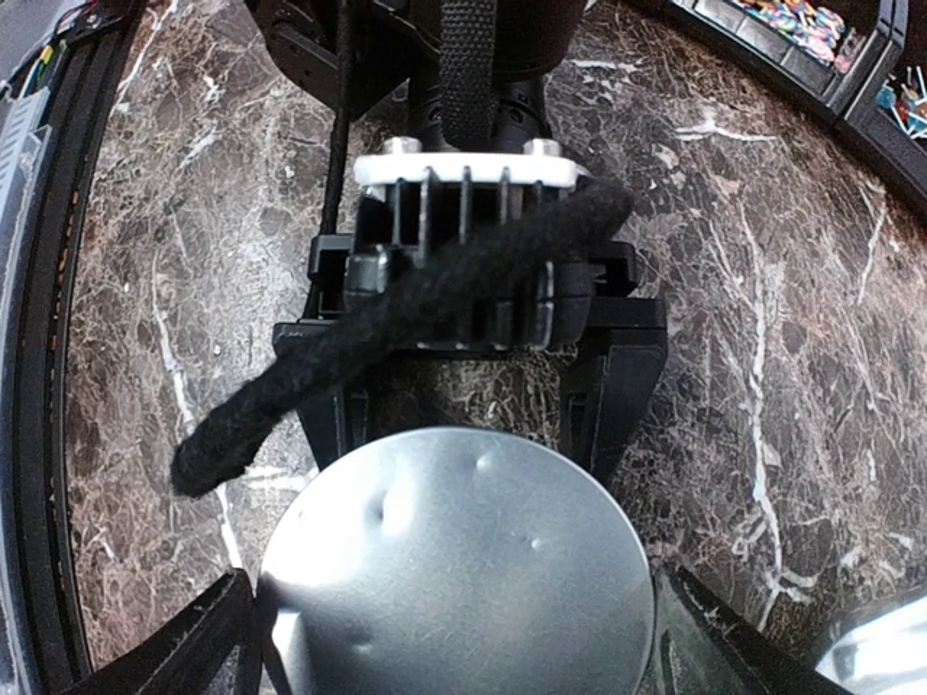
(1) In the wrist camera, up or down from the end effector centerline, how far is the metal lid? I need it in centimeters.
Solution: up by 1.1 cm
